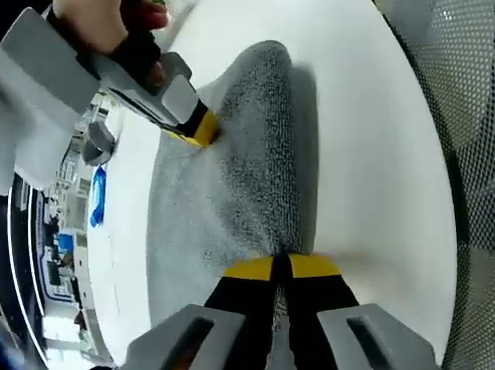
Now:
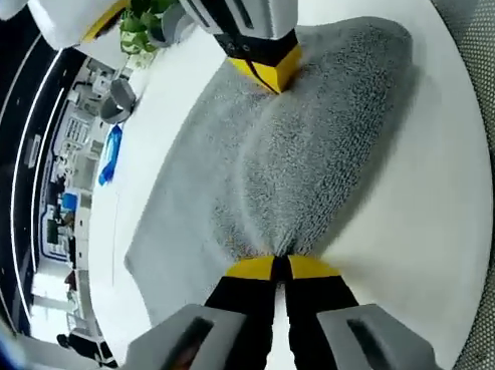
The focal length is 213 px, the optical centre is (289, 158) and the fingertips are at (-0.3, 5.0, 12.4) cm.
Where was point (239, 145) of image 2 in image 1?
[198, 195]
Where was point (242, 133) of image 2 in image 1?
[196, 186]
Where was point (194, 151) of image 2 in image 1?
[166, 216]
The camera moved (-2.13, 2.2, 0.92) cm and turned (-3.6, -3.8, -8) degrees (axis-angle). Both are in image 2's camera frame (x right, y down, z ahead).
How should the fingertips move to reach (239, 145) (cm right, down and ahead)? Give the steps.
In image 1: (198, 195)
Lens distortion: too large to triangulate
Estimated depth ≈ 16.1 cm
Right of the camera = (x − centre x) × depth / focal length = (239 − 289) × 16.1 / 213 = -3.8 cm
Down from the camera = (y − centre y) × depth / focal length = (145 − 158) × 16.1 / 213 = -1.0 cm
Offset = (right, down, depth) − fingertips = (-3.8, -1.0, 16.1) − (-0.3, 5.0, 12.4) = (-3.5, -6.0, 3.7) cm
Would closing now pinch that exact spot? no
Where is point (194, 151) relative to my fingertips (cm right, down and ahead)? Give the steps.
In image 1: (166, 216)
Lens distortion: too large to triangulate
Estimated depth ≈ 19.1 cm
Right of the camera ≈ -9.2 cm
Down from the camera ≈ -0.6 cm
Offset = (right, down, depth) − fingertips = (-9.2, -0.6, 19.1) − (-0.3, 5.0, 12.4) = (-8.9, -5.6, 6.7) cm
Would closing now pinch that exact spot? no
